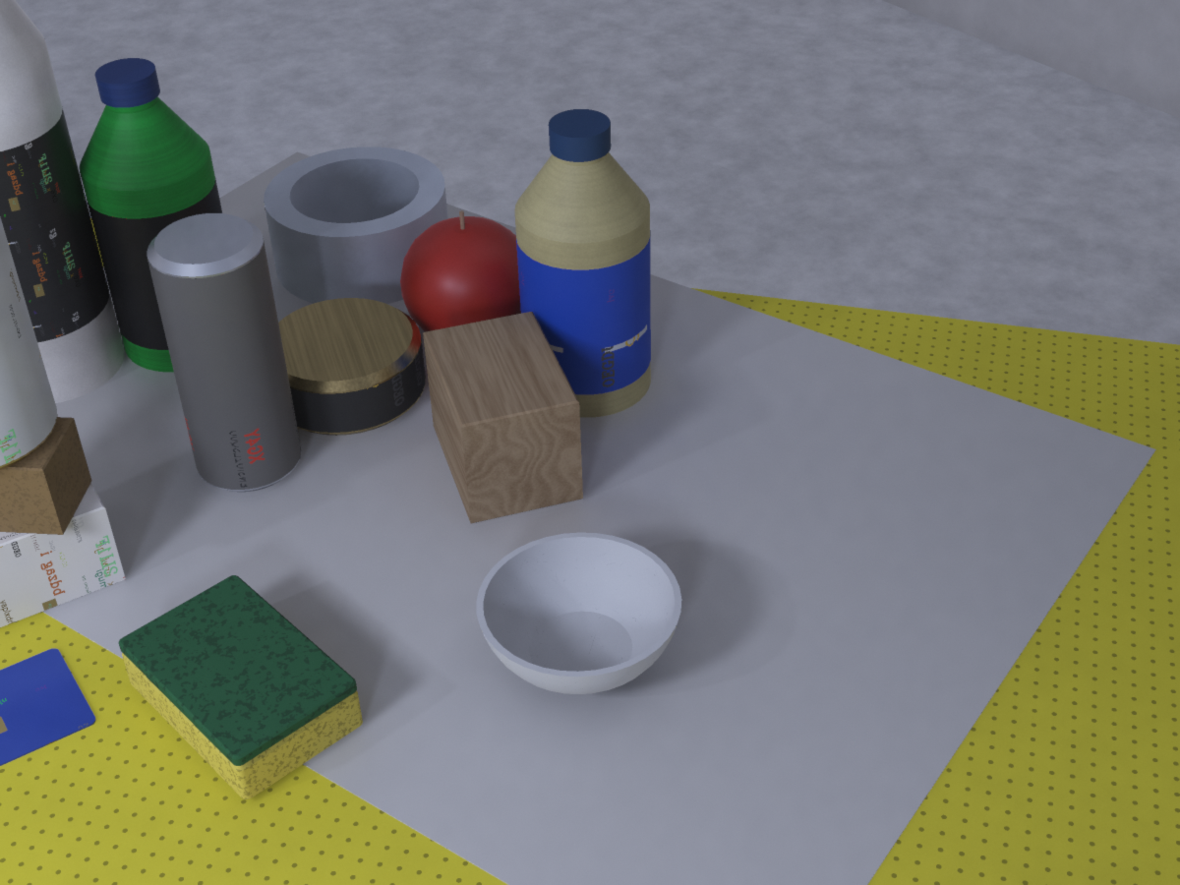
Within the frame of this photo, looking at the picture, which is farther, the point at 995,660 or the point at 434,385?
the point at 434,385

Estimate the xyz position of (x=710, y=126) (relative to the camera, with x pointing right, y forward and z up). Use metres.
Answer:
(0.230, 3.053, 0.604)

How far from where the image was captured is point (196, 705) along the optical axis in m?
0.65

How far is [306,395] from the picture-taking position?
0.82 m

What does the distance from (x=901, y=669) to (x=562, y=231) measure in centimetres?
26.2

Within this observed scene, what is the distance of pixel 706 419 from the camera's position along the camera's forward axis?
837 mm

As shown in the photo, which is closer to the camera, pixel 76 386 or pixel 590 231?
pixel 590 231

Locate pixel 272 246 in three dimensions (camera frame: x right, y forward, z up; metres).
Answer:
(-0.186, 0.940, 0.115)

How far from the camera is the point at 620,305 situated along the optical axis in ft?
2.63

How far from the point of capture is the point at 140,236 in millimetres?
829

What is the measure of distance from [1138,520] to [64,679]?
1.649 ft

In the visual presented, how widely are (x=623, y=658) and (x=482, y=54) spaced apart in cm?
279.2

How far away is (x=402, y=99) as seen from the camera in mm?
3176

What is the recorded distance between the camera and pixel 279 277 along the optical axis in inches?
37.39

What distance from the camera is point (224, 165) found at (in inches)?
117.46

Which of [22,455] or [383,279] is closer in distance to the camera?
[22,455]

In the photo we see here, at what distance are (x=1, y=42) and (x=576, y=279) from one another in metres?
0.29
